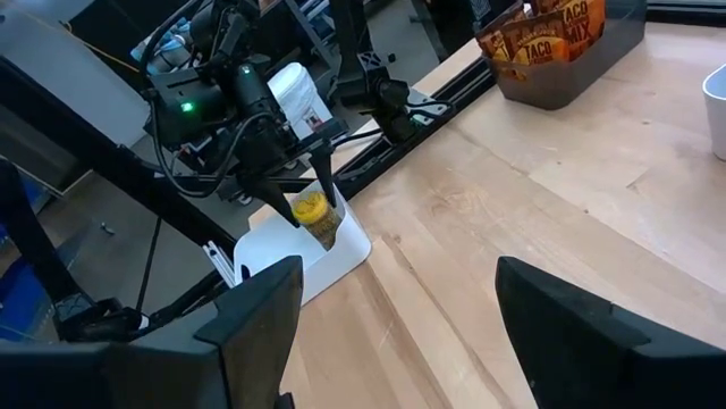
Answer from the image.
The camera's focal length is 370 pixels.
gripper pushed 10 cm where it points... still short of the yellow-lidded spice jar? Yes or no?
yes
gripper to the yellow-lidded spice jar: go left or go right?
left
